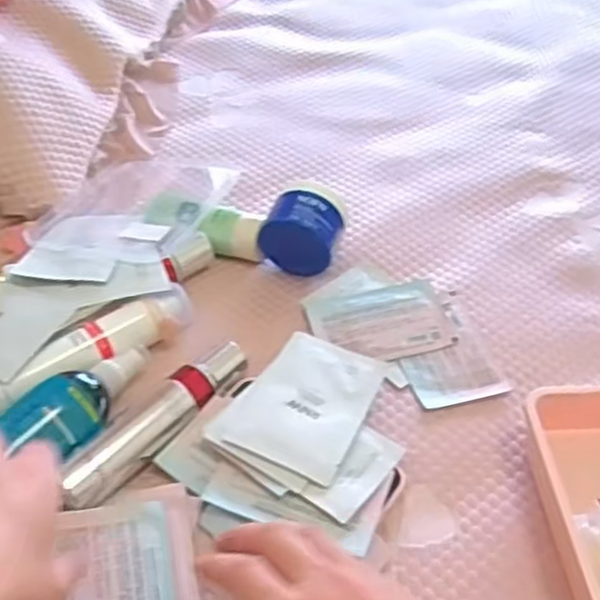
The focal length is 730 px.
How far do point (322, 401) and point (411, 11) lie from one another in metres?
0.770

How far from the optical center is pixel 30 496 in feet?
1.072

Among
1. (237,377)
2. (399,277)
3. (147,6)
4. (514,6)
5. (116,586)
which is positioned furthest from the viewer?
(514,6)

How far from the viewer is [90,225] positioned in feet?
2.247

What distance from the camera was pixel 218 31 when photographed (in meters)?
1.050

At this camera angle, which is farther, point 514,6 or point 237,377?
point 514,6

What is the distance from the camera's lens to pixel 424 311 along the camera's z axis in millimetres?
639

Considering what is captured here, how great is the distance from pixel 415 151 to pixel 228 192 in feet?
0.740

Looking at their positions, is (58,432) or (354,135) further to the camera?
(354,135)

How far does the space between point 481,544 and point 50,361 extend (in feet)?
1.122

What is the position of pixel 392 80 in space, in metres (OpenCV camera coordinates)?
(0.120, -0.281, 0.962)

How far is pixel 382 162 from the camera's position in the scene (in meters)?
0.819

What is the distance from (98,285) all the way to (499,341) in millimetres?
342

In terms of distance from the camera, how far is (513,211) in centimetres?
76.4

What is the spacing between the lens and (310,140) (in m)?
0.852

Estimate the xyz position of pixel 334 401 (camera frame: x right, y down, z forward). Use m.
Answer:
(0.026, 0.078, 0.552)

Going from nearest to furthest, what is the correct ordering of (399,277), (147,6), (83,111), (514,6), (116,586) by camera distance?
1. (116,586)
2. (399,277)
3. (83,111)
4. (147,6)
5. (514,6)

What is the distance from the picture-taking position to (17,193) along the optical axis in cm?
71.5

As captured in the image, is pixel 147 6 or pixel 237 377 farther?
pixel 147 6

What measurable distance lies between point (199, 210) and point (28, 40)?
29.8cm

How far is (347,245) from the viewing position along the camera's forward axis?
28.10 inches

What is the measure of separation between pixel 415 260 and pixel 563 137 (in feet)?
0.965

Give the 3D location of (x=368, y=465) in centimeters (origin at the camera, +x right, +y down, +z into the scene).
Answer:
(4.9, 11.9, 52.0)
